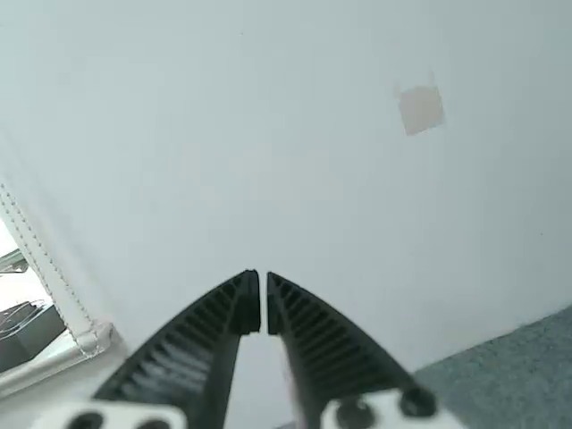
Q1. More than 100 centimetres between the camera and the point at [463, 342]? Answer in JSON.
A1. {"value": false}

Q2. How much deeper does the point at [259, 415] sit in the image than the point at [85, 117] (centimeters)? Roughly is fine. Answer in JSON.
A2. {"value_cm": 10}

Q3. Who's farther from the camera here, the point at [456, 322] or the point at [383, 26]? Answer in JSON.
A3. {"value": "point at [456, 322]"}

Q4. distance from camera to the point at [130, 197] (centimeters)? Roughly is fine. Answer in JSON.
A4. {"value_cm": 53}

Q5. how far away is the point at [383, 26] from the point at [130, 197]
I need it in centimeters. Roughly is fine. Answer in JSON.
A5. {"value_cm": 38}

Q6. Depth to the point at [110, 229], please. I need it in centimeters. Roughly is fine. Answer in JSON.
A6. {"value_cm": 54}

